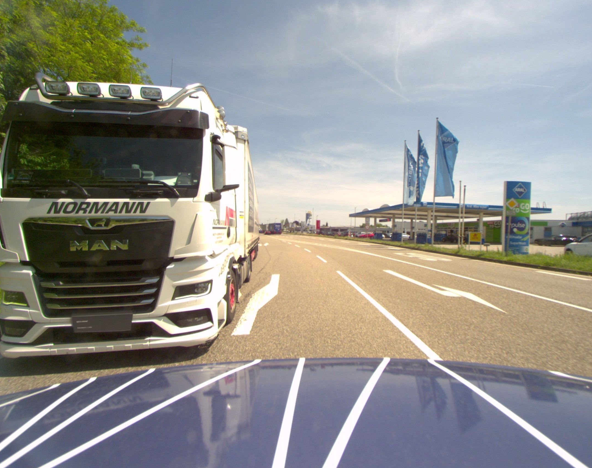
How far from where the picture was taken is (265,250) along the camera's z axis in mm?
21894

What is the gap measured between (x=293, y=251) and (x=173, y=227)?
56.4 feet

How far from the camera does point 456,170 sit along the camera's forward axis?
1797 cm

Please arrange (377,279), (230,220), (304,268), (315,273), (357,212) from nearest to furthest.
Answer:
(230,220) < (377,279) < (315,273) < (304,268) < (357,212)

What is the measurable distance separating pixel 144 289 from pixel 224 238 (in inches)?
52.3

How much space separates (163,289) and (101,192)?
134 cm

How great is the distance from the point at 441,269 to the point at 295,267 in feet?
19.9

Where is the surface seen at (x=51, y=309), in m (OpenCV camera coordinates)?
(-2.74, 0.85, 2.90)

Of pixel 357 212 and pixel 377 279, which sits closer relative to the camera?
pixel 377 279

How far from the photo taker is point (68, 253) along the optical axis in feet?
9.45

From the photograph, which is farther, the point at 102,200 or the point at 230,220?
the point at 230,220

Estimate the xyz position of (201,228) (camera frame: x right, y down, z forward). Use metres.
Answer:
(-1.14, -0.07, 3.06)

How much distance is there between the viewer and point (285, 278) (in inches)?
353

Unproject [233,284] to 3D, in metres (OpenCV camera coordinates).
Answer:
(-1.21, 0.98, 4.93)

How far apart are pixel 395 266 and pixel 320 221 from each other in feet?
185

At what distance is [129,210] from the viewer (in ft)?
9.58

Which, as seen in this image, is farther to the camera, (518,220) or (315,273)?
(518,220)

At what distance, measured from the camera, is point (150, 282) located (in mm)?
2956

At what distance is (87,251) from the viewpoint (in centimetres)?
283

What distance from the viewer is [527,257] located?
11.2 m

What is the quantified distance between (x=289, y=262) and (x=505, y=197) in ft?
36.6

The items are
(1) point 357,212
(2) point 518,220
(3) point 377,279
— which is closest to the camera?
(3) point 377,279

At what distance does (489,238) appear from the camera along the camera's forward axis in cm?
4374
